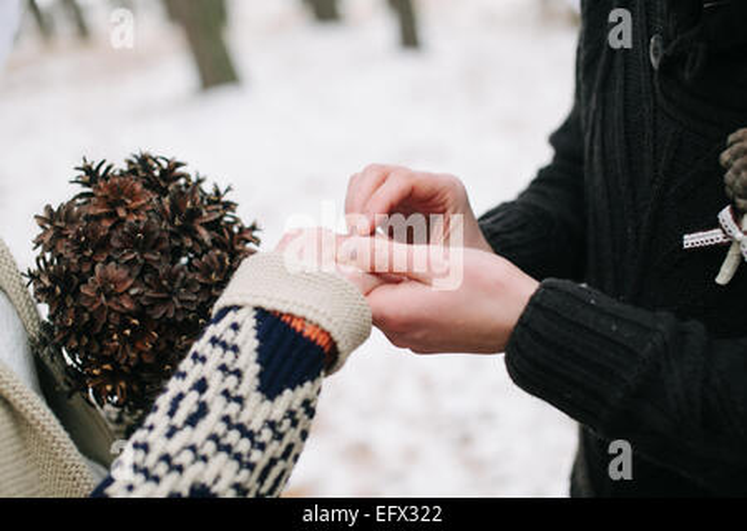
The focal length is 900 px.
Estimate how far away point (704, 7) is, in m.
0.742
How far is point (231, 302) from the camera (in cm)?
68.5
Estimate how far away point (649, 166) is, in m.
0.816
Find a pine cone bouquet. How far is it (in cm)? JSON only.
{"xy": [135, 274], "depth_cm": 73.9}
